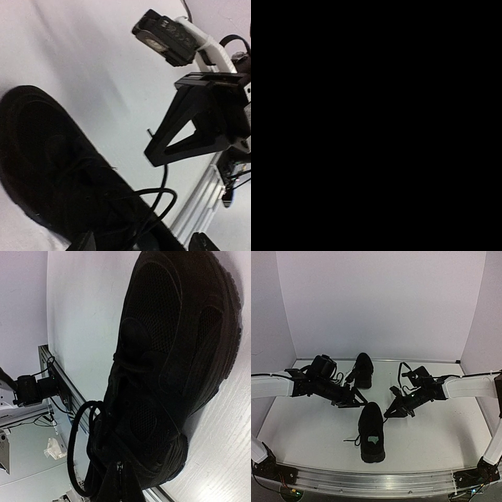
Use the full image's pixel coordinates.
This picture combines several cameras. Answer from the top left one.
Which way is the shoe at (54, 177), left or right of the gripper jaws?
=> Left.
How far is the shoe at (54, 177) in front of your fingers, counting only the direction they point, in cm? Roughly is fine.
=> Roughly 7cm.
